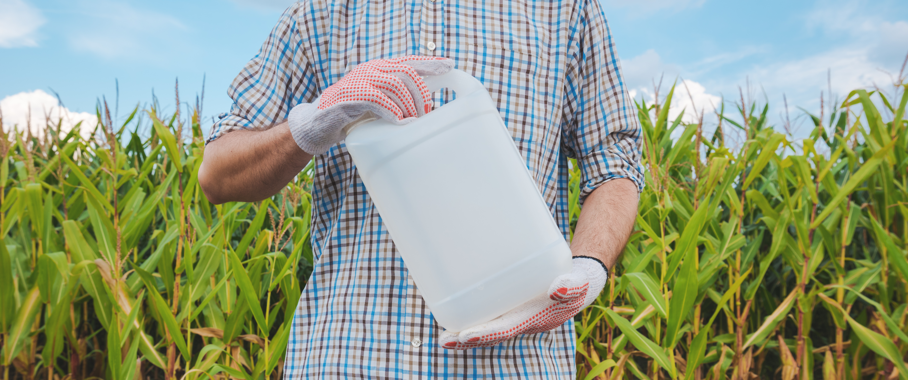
width of the plastic jug in scene:
18.8 centimeters
longest side of the white work glove at (537,309):
22.8 centimeters
the plastic jug longest visible dimension:
30.6 centimeters
d(the plastic jug at (460,205), the white work glove at (537,309)):
17.2 centimeters
camera range to the plastic jug:
75.9 centimeters
